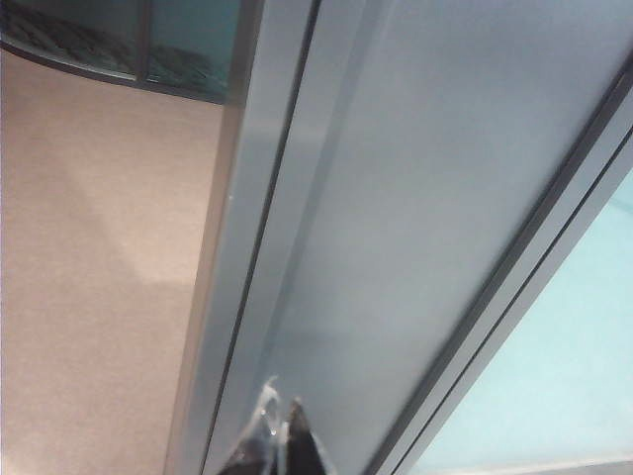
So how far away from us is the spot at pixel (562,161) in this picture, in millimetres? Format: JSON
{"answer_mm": 354}
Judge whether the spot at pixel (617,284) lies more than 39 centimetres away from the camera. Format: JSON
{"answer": true}
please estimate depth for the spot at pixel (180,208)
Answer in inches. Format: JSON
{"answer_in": 71.4}
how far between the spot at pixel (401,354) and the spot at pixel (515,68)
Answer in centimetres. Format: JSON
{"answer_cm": 28.2}
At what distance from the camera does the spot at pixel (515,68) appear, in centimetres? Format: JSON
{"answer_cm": 29.8}
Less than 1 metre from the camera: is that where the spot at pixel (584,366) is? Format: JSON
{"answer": true}
